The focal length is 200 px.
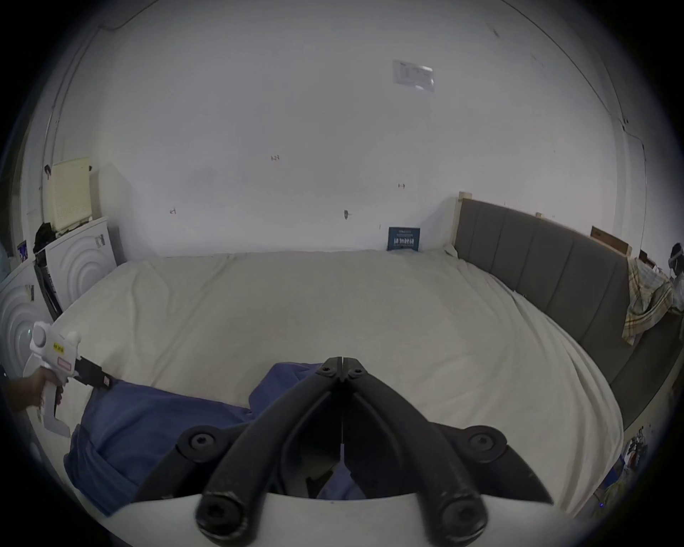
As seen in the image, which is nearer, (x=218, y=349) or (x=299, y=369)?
(x=299, y=369)

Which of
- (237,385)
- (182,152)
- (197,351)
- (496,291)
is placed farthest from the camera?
(182,152)

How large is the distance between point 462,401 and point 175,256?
1432mm

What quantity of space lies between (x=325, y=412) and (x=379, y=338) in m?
0.377

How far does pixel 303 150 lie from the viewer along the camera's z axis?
815mm

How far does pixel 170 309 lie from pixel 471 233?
1.213 m

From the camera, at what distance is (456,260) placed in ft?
2.807

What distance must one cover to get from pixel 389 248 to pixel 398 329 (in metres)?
0.665

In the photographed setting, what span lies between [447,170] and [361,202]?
511 mm

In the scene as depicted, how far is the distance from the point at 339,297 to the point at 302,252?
1.458 feet

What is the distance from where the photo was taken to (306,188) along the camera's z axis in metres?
0.894

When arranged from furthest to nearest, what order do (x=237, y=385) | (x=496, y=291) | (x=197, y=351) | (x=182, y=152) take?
(x=182, y=152) > (x=496, y=291) > (x=197, y=351) > (x=237, y=385)

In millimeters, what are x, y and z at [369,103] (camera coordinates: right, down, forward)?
(132, -811, 734)

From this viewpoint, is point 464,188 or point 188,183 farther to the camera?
point 464,188

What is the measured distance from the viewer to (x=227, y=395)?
0.917 ft

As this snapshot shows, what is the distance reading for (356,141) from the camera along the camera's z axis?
817 millimetres

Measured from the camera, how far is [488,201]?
97.0 cm

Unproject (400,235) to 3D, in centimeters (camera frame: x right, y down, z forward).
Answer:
(30.7, -20.2, 102.5)

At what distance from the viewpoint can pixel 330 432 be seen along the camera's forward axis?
78 millimetres

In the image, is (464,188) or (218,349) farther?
(464,188)

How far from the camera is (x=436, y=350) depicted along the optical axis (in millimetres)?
382

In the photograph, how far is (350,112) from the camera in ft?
2.465

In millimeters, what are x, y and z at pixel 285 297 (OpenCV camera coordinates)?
(-167, 69, 581)
